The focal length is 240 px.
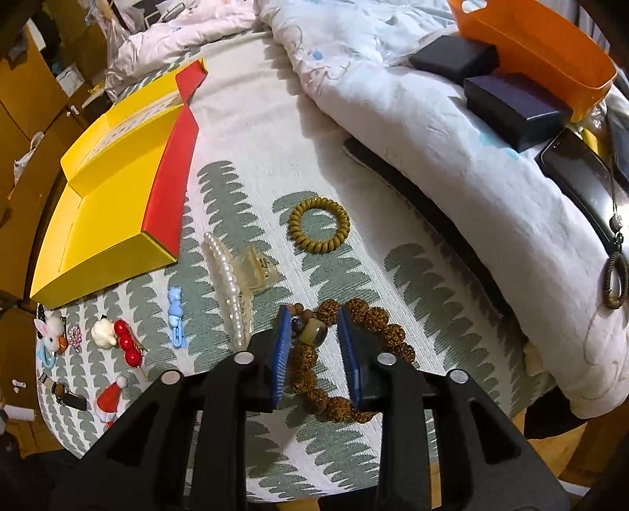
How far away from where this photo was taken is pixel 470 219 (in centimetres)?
14.8

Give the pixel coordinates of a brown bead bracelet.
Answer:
[376, 319]

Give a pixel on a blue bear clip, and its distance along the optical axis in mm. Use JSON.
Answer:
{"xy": [176, 322], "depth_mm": 187}

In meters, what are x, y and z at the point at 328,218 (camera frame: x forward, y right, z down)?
(0.229, 0.017, -0.032)

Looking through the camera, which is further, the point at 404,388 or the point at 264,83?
the point at 264,83

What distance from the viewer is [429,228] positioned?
0.223 meters

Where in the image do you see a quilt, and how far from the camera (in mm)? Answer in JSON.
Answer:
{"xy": [452, 157], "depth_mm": 141}

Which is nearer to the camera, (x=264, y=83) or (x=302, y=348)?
(x=302, y=348)

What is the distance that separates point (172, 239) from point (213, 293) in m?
0.067

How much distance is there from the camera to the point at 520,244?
11.2 cm

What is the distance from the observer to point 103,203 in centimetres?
29.6

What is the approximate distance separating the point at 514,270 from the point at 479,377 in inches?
3.83

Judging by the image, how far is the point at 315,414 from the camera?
0.510ft

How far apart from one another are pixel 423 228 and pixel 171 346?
0.885 ft

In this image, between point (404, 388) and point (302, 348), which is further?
point (302, 348)

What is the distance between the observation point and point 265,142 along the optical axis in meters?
0.286

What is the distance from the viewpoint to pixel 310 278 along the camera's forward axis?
203 millimetres

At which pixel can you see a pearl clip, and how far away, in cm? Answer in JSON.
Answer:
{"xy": [230, 291], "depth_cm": 17.4}

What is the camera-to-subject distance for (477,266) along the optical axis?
0.198m

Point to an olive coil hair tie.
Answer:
(319, 225)

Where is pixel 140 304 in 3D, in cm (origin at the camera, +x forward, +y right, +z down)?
(20.7, -18.0, 5.6)

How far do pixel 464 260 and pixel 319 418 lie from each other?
0.192 m
